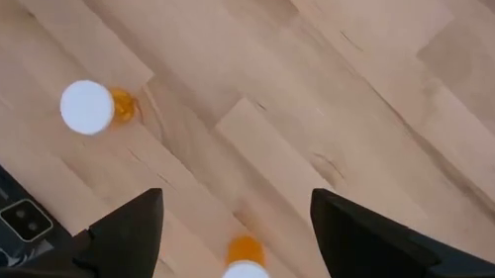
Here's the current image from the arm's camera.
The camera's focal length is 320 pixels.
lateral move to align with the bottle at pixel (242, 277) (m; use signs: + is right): 0.016
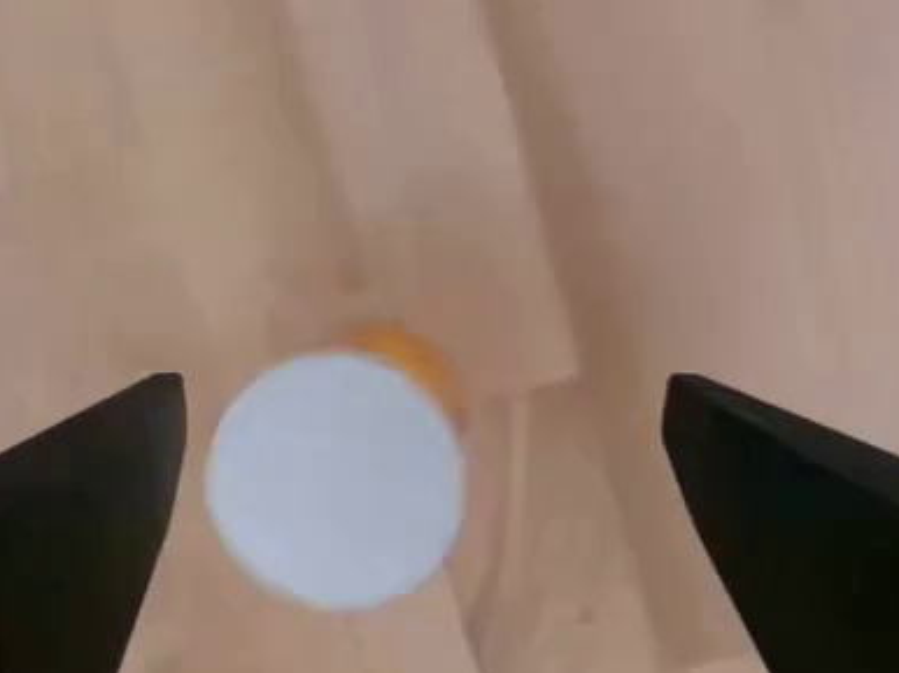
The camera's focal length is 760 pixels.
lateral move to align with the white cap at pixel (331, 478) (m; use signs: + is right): -0.015
